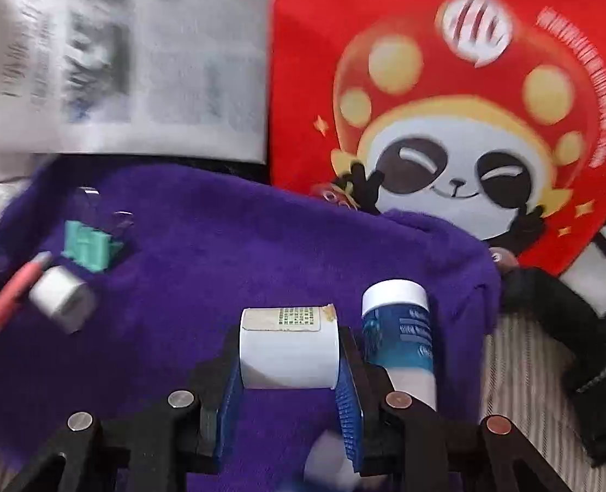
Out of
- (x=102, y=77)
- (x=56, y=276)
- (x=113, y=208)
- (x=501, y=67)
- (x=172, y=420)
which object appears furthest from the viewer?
(x=113, y=208)

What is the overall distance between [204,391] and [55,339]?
0.153m

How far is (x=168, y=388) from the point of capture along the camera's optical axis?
15.2cm

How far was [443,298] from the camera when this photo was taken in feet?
0.587

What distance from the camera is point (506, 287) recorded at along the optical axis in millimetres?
190

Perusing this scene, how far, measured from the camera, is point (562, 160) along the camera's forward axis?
0.453 ft

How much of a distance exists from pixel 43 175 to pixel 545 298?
1.282 feet

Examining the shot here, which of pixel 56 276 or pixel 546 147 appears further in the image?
pixel 56 276

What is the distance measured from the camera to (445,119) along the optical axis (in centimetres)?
15.1

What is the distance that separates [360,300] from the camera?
0.193m

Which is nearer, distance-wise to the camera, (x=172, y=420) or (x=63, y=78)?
(x=172, y=420)

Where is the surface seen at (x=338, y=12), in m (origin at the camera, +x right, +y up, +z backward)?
(0.018, 0.113, -0.134)

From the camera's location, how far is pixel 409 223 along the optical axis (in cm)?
19.2

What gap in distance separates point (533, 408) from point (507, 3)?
0.223 m

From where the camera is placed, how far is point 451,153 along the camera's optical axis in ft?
0.530

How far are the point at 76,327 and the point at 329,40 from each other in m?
0.214

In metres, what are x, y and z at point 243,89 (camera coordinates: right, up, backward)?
(-0.035, 0.093, -0.181)
